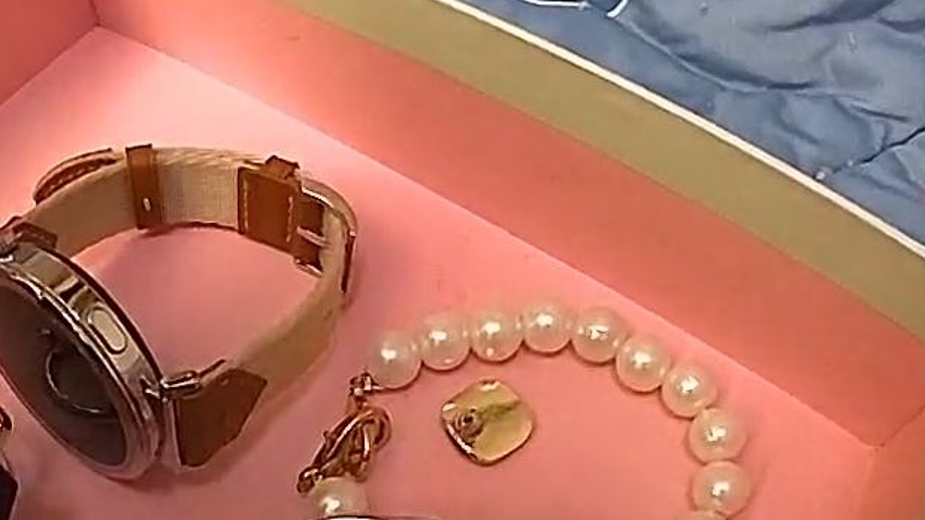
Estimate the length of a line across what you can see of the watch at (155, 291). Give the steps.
Actual size ≈ 6.2 cm
Opposite edges: (32, 411), (291, 161)
Apparent size = √((291 − 32)² + (411 − 161)²) = 360 px
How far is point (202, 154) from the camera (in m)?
0.164
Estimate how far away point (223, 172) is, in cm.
16.3
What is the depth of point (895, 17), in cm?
18.5
